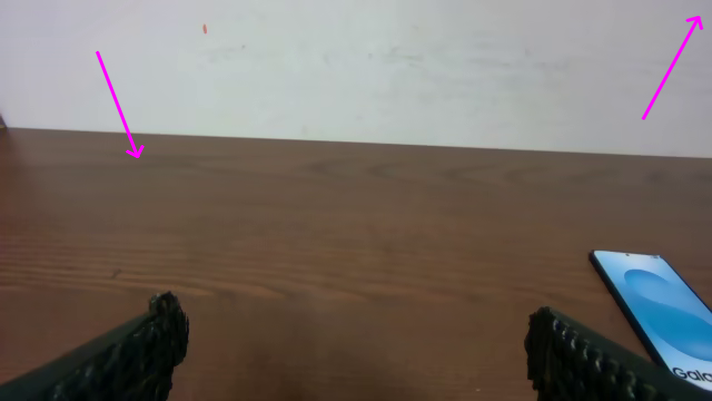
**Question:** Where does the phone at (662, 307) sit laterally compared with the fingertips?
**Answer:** 10.6 inches right

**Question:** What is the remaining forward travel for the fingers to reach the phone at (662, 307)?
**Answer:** 6.8 inches

